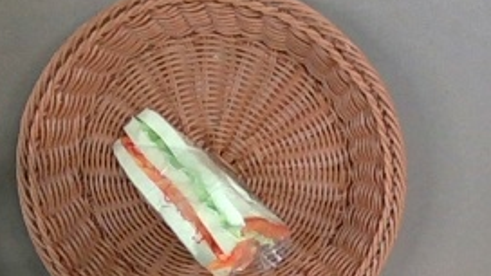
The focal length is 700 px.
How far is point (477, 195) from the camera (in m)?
0.58
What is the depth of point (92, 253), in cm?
57.8
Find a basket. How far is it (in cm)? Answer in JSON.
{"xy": [76, 76], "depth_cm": 52.3}
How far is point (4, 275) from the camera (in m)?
0.61
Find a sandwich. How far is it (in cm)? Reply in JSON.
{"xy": [199, 193], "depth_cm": 48.9}
